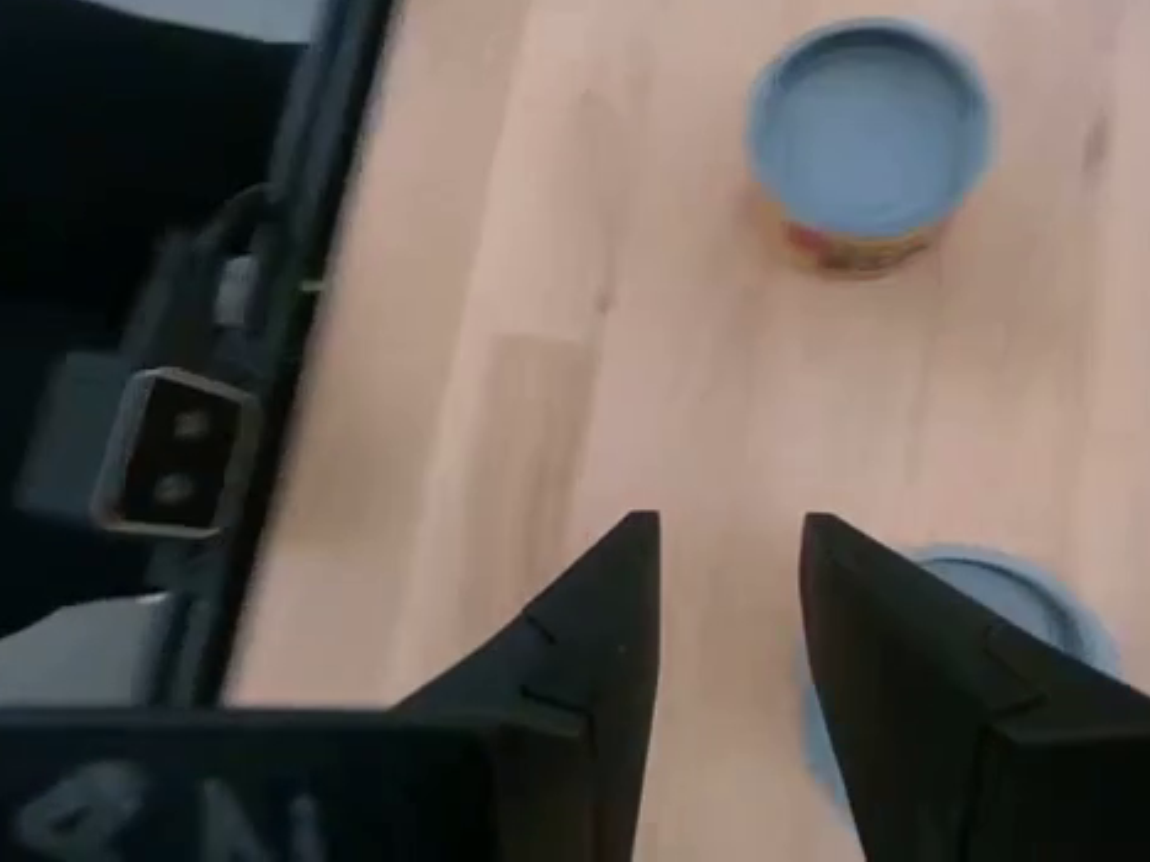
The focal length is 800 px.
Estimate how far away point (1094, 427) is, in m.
0.220
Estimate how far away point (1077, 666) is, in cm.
6.4
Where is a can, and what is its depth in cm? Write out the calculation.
Location: (868, 136)
Endpoints: (759, 182), (986, 99)
Apparent size = sqrt((986 - 759)**2 + (182 - 99)**2) = 242 px
Real size ~ 6.2 cm
Distance = focal length * real size / apparent size = 800 * 6.2 / 242 = 20.5 cm
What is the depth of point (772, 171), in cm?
21.4
